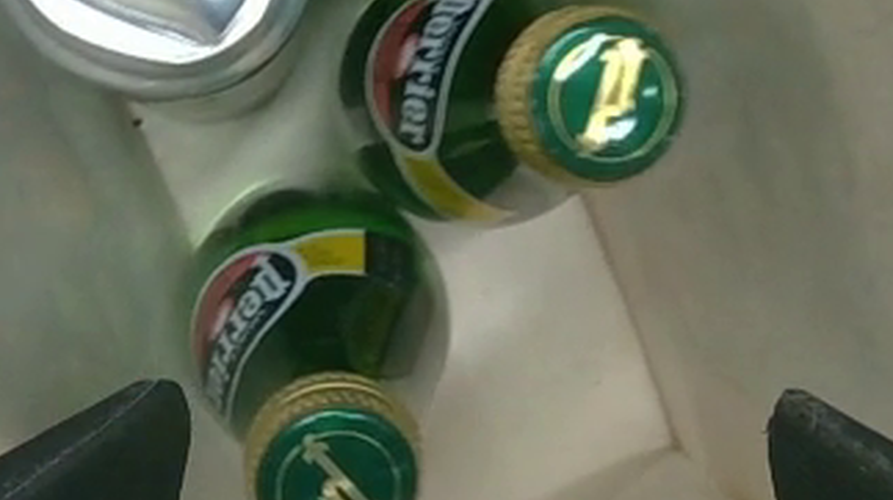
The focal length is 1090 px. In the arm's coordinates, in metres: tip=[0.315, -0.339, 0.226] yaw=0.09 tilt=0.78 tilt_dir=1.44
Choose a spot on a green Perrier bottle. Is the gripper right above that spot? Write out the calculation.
Green Perrier bottle: at (454, 37)
Going straight down, the gripper lands at: (398, 318)
Offset right in the picture ≈ 0.011 m
Offset up in the picture ≈ 0.056 m
Picture right, in the arm's axes = (cos(yaw), sin(yaw)) = (cos(0.09), sin(0.09)) = (0.996, 0.090)
Picture up, in the arm's axes = (-sin(yaw), cos(yaw)) = (-0.090, 0.996)
Move = offset right × picture right + offset up × picture up = 0.011 × (0.996, 0.090) + 0.056 × (-0.090, 0.996) = (0.006, 0.057) m
Target = tip + move = (0.315, -0.339) + (0.006, 0.057) = (0.321, -0.282) m
Distance to move = √(0.006² + 0.057²) = 0.057 m
Lined up (within 0.02 m)? 0.057 ≥ 0.02, so no
